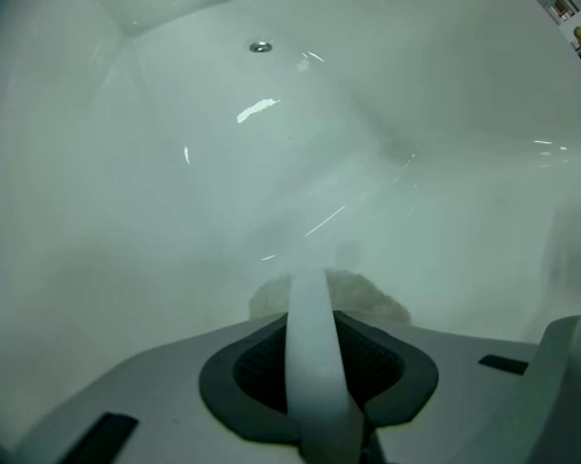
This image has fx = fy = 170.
Estimate depth: the spot at pixel (197, 201). In meters, please. Round it. Approx. 0.27 m
Check whether the distance from the camera to the spot at pixel (206, 272) exceeds 0.4 m. (yes/no) No
Depth of the spot at pixel (199, 97) from the viewer? In meters, please. Round it. Approx. 0.30 m
Range to the spot at pixel (309, 238)? In meters, please. Round it. Approx. 0.29 m
Estimate depth: the spot at pixel (363, 80). In meters, please. Round it. Approx. 0.32 m
What's the camera depth reading for the spot at pixel (331, 148)? In meters, please. Round it. Approx. 0.32 m
I want to know how far the spot at pixel (439, 89) is from the camera. In meters, please. Round it. Approx. 0.22 m
Tell me the distance between the spot at pixel (363, 80) and the spot at pixel (197, 201). In meters, please. Round it. Approx. 0.46 m
